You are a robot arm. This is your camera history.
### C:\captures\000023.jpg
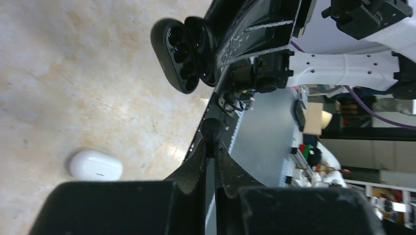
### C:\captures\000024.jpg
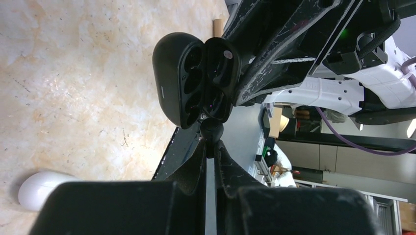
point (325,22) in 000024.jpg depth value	146 millimetres.
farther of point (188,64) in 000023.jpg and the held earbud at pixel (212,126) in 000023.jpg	Point (188,64) in 000023.jpg.
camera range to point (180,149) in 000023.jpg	414 millimetres.
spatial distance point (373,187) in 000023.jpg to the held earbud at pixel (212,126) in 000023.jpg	4599 millimetres.
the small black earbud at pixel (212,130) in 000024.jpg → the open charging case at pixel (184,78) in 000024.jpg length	43 millimetres.
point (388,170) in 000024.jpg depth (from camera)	3810 millimetres.
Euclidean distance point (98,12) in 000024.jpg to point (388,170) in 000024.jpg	5000 millimetres.
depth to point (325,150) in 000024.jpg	4250 millimetres.
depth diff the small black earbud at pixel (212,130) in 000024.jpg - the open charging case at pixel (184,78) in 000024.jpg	28 millimetres.
